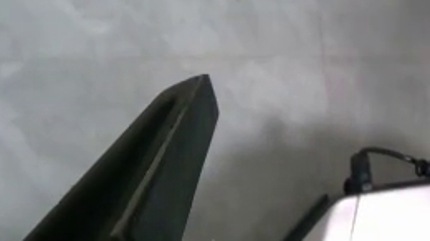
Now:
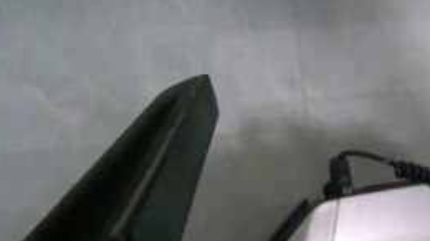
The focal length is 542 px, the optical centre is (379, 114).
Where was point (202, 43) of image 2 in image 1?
out of view
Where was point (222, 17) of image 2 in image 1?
out of view
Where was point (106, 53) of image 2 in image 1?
out of view
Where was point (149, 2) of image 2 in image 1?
out of view
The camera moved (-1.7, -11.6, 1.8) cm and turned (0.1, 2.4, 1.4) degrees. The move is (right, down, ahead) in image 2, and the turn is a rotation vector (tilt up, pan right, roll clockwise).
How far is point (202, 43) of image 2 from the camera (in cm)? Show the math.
Same point in image 1: out of view, so can't triangulate
Depth by eye ~ 82.7 cm
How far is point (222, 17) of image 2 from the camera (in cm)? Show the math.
Same point in image 1: out of view, so can't triangulate
Depth by eye ~ 84.4 cm
